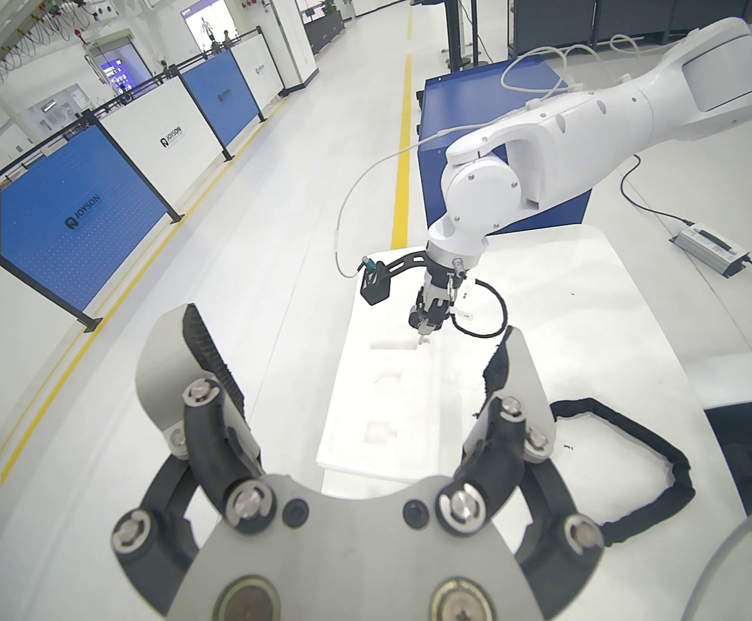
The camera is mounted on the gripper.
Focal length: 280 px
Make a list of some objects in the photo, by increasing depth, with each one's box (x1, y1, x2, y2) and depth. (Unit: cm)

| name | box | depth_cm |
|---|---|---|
| blue partition panel | [0, 127, 165, 310] | 210.2 |
| white partition panel | [102, 78, 221, 205] | 292.4 |
| blue partition panel | [183, 52, 260, 147] | 365.2 |
| white partition panel | [231, 35, 284, 109] | 436.3 |
| display screen | [100, 58, 136, 92] | 442.6 |

